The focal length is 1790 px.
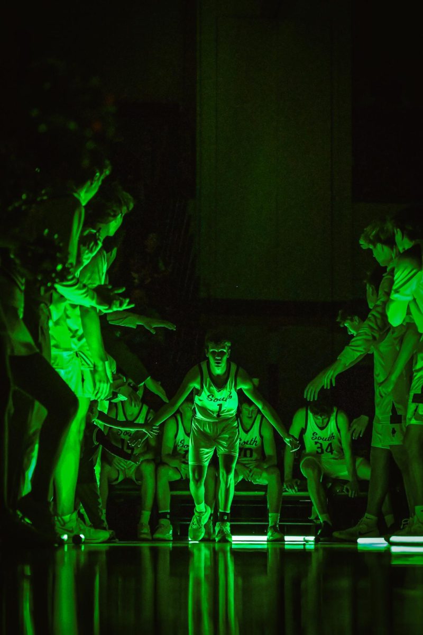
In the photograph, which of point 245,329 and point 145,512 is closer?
point 145,512

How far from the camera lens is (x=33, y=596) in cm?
408

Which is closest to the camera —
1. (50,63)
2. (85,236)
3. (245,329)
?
(85,236)

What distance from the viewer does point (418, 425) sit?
10906 mm

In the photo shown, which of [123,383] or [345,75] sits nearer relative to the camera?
[123,383]

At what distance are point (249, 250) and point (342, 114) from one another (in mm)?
2512

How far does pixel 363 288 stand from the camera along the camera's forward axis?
82.9 ft

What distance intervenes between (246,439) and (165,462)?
924 millimetres

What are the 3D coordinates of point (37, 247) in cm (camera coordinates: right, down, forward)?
(-85, -34, 874)

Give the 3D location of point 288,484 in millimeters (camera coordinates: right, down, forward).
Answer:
(691, 1498, 16066)

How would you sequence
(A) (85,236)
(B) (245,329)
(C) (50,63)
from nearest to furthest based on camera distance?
(A) (85,236) → (C) (50,63) → (B) (245,329)

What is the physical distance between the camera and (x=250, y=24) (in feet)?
87.3

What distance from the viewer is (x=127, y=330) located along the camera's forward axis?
1955 cm

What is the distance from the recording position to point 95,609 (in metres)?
3.67

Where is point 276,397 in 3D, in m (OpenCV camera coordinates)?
(0.84, 1.03, 23.07)

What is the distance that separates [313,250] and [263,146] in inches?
68.4

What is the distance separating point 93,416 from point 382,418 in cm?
224

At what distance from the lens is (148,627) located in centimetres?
320

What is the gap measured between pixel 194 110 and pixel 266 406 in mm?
11724

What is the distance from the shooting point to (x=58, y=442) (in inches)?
345

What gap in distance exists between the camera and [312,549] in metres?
10.1

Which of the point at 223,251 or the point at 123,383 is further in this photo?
the point at 223,251

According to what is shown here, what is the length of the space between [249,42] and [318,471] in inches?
464
